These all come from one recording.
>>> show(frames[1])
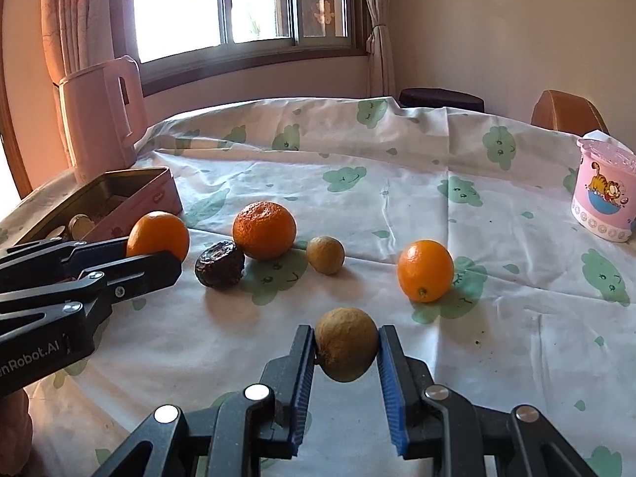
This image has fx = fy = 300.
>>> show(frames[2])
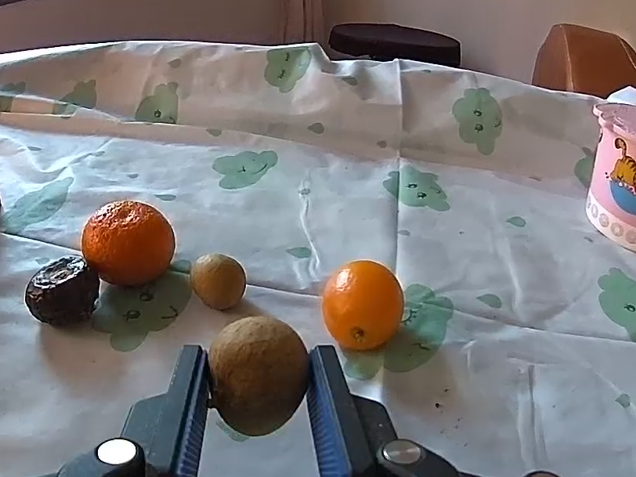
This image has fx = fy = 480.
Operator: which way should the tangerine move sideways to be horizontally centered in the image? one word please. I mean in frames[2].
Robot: right
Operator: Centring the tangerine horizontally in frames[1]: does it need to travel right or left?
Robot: right
